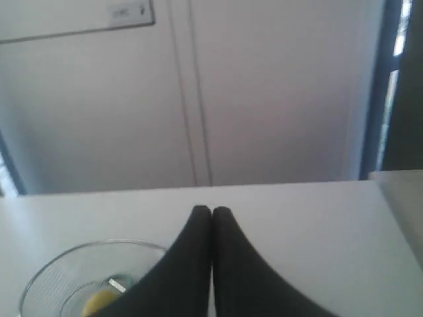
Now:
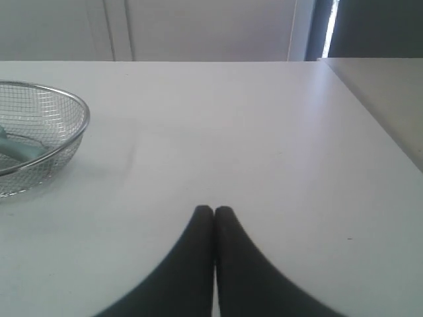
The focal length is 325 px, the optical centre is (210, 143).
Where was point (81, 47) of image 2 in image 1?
[173, 159]
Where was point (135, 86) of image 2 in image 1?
hidden
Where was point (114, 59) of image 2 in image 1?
[198, 165]
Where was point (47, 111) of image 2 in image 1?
hidden
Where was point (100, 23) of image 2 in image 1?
[186, 141]
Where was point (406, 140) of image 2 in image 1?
out of view
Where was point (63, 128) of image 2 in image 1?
hidden
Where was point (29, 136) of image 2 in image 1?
hidden
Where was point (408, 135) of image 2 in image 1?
out of view
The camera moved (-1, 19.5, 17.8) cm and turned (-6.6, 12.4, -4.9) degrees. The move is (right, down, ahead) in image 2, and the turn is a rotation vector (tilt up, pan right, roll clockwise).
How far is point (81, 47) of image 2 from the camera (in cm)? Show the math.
Same point in image 1: (173, 159)
Lens distortion: small
Without the rotation = (173, 159) rotated by (6.6, -12.4, 4.9) degrees = (99, 115)
Disparity in y = 115 - 47 = 68 px
Pixels from centre = 115 - 143 = -28 px
Depth = (focal length × move down - pixels from centre × move ahead) / disparity = (325 × 19.5 - (-28) × 17.8) / 68 = (6337.5 - (-498.4)) / 68 = 6835.9 / 68 = 100.5 cm
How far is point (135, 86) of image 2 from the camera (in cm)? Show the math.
Same point in image 1: hidden, so can't triangulate
Depth ≈ 60.6 cm
